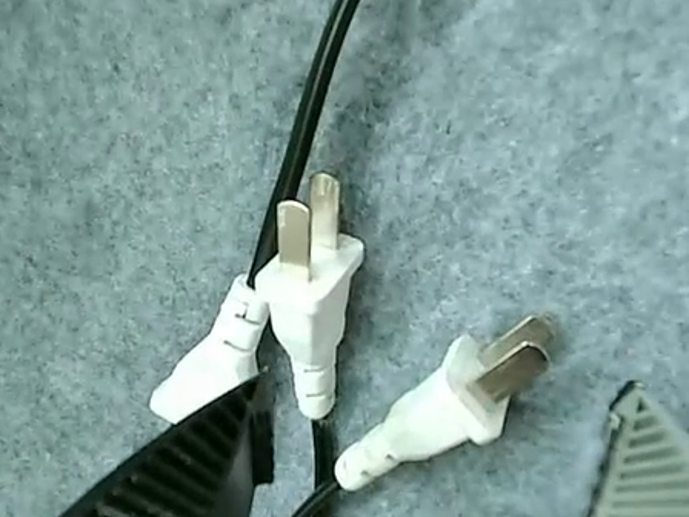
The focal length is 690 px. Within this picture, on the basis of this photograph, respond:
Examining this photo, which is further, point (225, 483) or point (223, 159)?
point (223, 159)

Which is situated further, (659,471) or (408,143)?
(408,143)

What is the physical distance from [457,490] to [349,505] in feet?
0.088

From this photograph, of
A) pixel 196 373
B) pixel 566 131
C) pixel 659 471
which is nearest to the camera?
pixel 659 471

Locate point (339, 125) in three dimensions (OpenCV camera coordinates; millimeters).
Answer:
(-1, -26, 134)

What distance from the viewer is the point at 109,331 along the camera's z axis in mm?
167

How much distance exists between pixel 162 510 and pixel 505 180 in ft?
0.266

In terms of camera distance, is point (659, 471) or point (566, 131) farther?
point (566, 131)

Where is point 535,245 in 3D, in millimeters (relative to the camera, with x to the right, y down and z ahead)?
(36, -2, 131)

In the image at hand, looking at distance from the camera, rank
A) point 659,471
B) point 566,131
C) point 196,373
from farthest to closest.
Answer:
point 196,373 → point 566,131 → point 659,471

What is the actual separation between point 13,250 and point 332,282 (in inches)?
3.46

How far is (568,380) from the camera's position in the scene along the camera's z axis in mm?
139

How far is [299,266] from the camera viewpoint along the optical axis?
127 millimetres

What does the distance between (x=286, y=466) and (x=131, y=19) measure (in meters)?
0.106

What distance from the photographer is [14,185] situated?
6.33 inches

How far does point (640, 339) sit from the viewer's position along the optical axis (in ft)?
0.433

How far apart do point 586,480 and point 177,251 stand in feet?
0.326

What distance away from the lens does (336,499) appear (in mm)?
166

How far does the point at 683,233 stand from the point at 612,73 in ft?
0.100

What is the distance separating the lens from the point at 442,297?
14.0cm

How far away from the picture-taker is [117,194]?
0.153m

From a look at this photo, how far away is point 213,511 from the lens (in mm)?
93

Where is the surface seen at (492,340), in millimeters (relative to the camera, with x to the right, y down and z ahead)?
(30, 16, 140)
